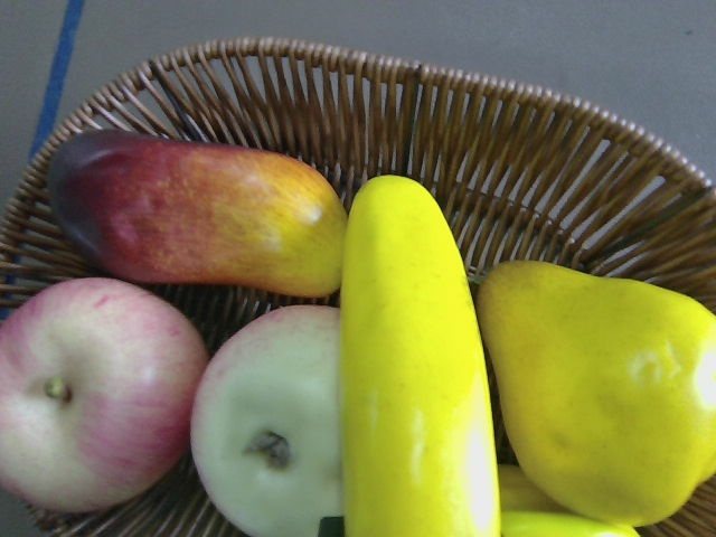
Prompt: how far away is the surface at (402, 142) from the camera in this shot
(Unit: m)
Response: 0.212 m.

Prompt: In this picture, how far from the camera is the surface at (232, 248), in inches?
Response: 7.3 in.

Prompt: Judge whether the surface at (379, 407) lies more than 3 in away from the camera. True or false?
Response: True.

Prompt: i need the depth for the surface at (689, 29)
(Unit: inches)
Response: 8.5 in.

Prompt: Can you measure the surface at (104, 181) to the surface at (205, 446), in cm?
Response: 9.8 cm.

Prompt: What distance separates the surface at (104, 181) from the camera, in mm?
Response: 182 mm.

